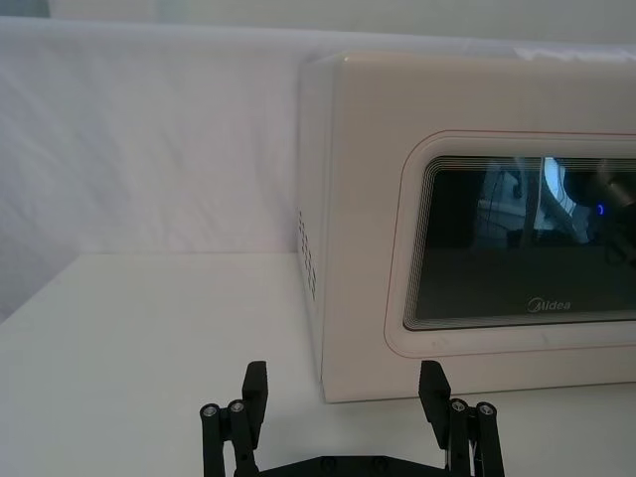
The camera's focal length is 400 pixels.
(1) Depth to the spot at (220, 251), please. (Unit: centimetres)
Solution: 57.9 centimetres or so.
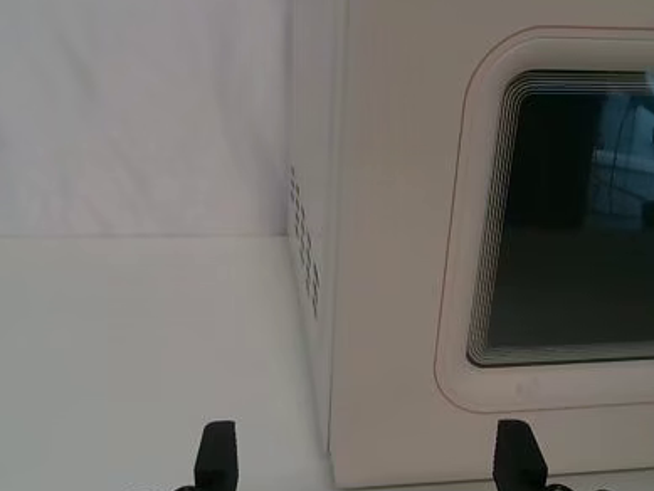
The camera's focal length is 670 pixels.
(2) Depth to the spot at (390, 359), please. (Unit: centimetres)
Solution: 26.6 centimetres or so.
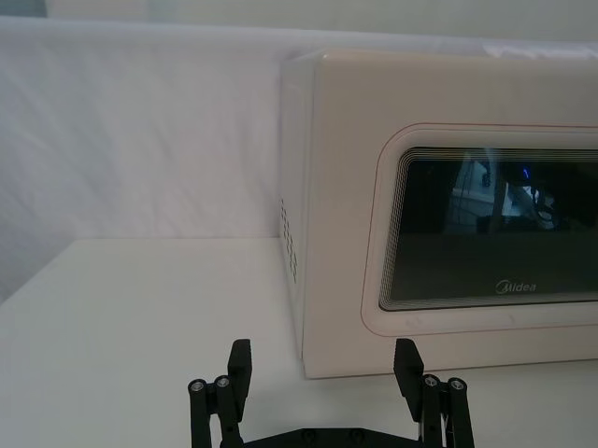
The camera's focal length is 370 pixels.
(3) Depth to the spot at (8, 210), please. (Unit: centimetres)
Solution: 52.7 centimetres or so.
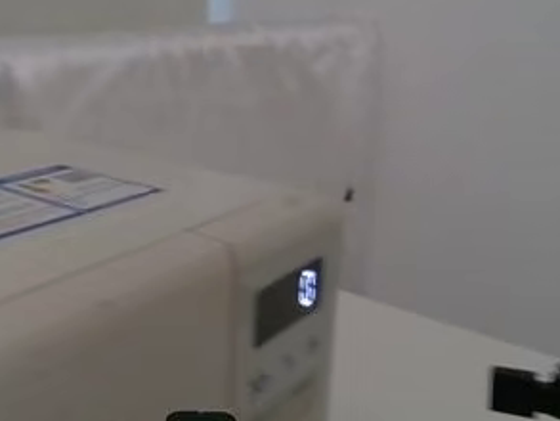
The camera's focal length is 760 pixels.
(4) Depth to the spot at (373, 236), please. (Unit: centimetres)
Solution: 99.7 centimetres or so.
